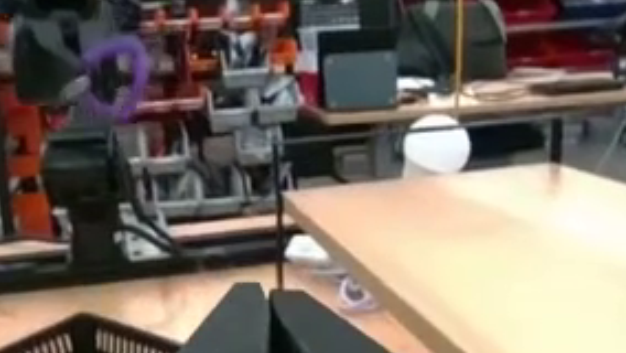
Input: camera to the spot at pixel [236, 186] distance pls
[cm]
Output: Depth: 240.5 cm.
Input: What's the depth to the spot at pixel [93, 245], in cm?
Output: I'd estimate 72.3 cm.
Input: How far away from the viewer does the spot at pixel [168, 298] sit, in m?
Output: That's 0.677 m.
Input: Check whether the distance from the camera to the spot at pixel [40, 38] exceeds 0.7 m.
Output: no
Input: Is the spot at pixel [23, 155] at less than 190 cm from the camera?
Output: no
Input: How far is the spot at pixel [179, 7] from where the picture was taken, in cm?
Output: 226.4 cm from the camera.
